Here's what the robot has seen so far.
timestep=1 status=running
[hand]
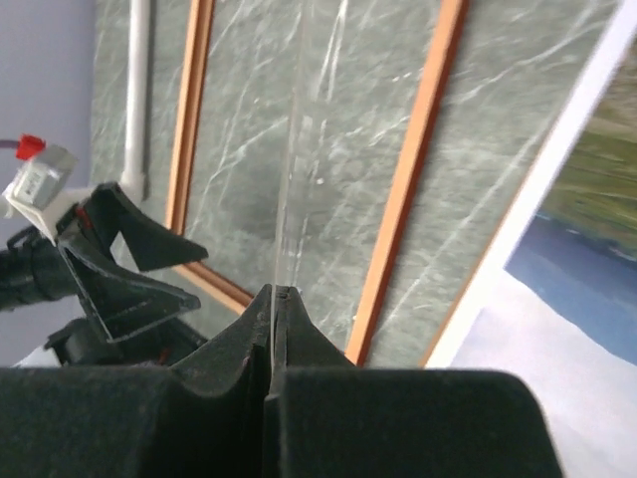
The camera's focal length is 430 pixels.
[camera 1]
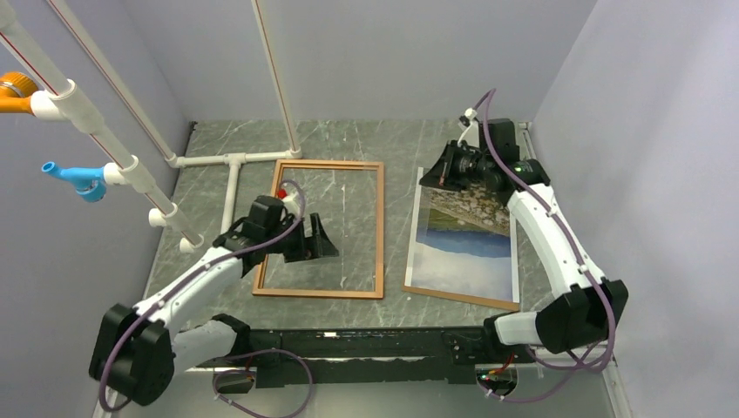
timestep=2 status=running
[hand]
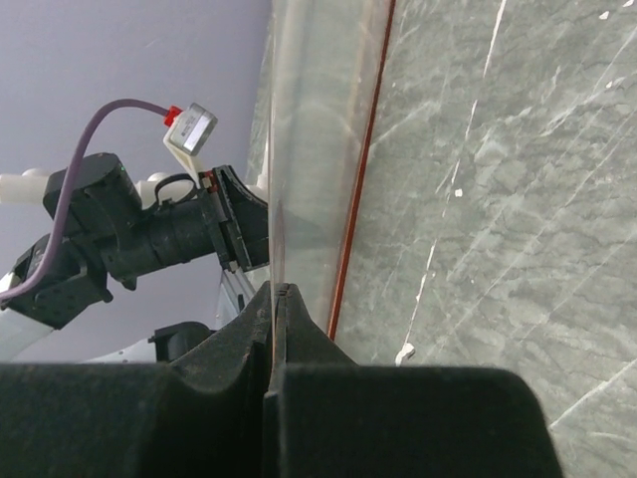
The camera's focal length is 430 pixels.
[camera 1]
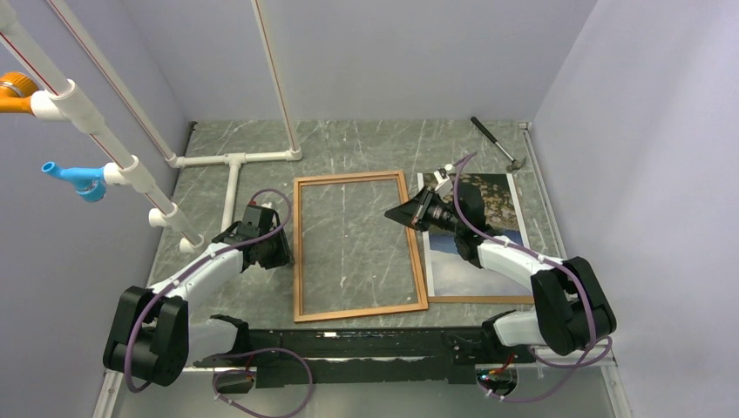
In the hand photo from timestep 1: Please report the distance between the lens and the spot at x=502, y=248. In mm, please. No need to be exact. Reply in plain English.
341 mm from the camera.
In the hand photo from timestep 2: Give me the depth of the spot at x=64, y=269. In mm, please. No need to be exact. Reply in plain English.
It's 372 mm away.
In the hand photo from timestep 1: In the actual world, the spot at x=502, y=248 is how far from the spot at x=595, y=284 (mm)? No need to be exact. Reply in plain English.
About 65 mm, straight-line.
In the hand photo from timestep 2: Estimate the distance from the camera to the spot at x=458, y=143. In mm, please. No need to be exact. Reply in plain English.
Maybe 302 mm.
